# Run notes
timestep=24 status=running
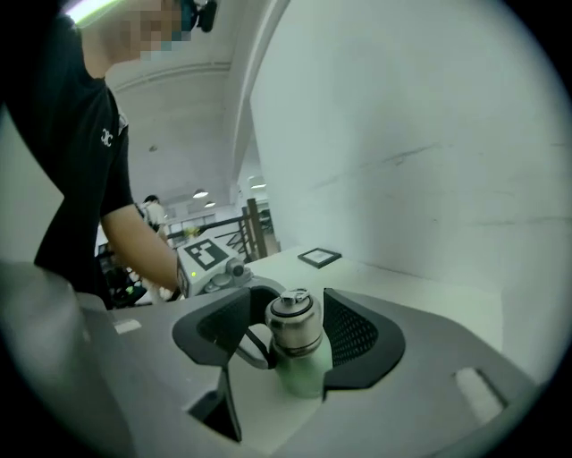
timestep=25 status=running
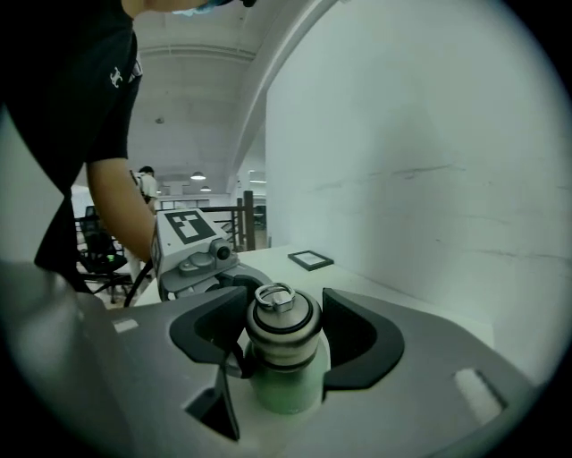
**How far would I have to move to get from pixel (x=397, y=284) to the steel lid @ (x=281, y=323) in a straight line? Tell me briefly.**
35.4cm or so.

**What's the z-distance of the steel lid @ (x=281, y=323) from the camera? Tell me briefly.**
6.7cm, roughly.

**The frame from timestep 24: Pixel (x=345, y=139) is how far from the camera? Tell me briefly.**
34.2cm.

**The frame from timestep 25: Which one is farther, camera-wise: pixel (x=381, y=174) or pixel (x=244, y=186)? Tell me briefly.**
That's pixel (x=244, y=186).

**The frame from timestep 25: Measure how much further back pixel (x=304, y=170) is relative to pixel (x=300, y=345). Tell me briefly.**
It's 52.5cm deeper.

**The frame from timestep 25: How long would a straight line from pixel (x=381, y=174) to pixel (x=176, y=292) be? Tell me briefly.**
Best guess: 43.7cm.

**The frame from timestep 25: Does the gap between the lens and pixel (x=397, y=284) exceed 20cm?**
yes

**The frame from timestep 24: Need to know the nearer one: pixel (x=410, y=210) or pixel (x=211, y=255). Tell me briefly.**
I'd say pixel (x=211, y=255).

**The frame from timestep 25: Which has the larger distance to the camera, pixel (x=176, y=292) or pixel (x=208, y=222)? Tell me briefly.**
Pixel (x=208, y=222) is the more distant one.

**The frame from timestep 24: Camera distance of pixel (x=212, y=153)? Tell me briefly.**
Looks like 331.3cm.

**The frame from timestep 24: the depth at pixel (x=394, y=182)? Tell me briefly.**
It's 25.8cm away.

